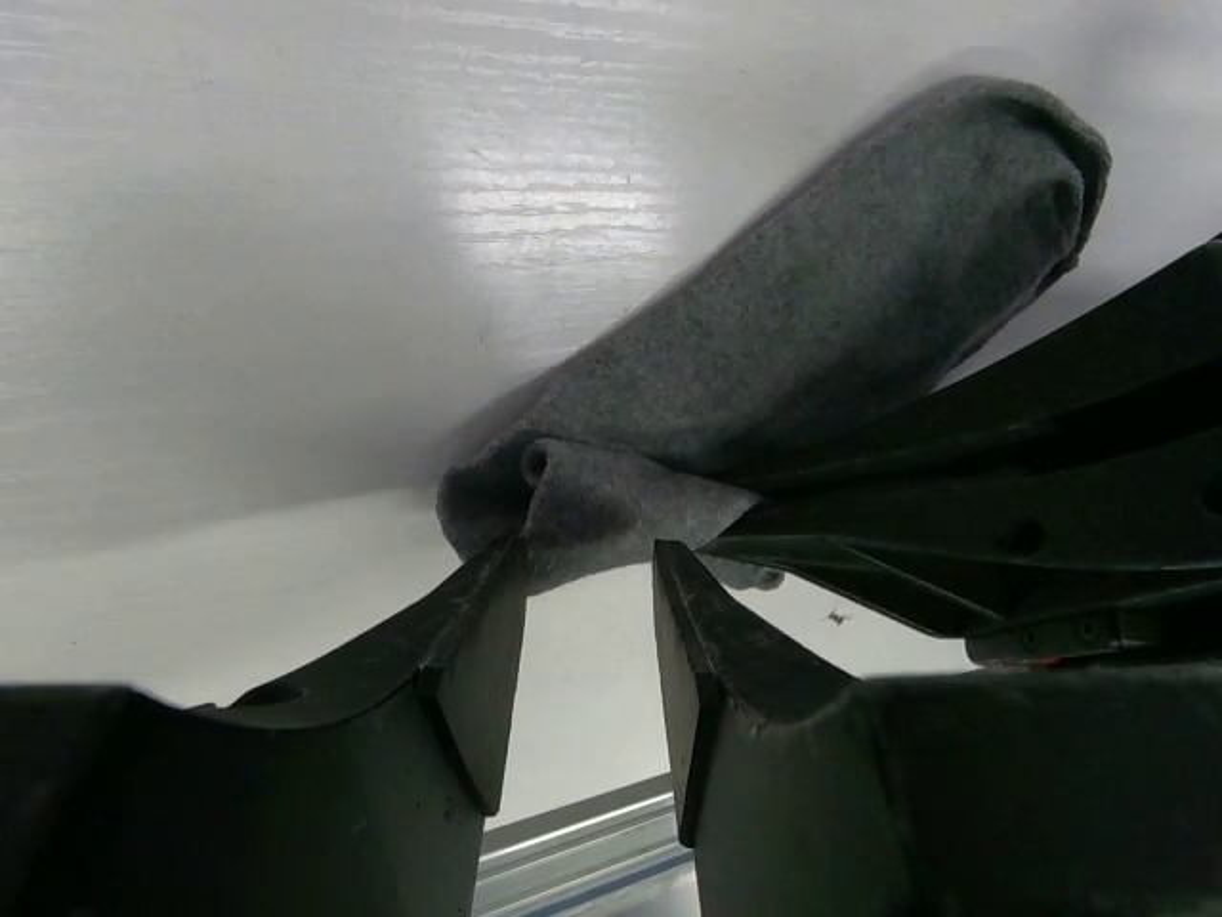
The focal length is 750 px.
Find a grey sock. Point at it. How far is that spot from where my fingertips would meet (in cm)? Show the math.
Where the fingertips would meet: at (586, 550), depth ≈ 14.9 cm
Grey sock: at (884, 268), depth ≈ 17.8 cm
Ahead = object depth − fingertip depth = 17.8 − 14.9 = 2.9 cm
Right of the fingertips ≈ 7.0 cm
Down from the fingertips ≈ -6.4 cm
Total distance = √(ahead² + right² + down²) = √(2.9² + 7.0² + (-6.4)²) = 9.9 cm
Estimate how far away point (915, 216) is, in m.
0.17
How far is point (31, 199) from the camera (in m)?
0.10
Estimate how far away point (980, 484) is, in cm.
14.7
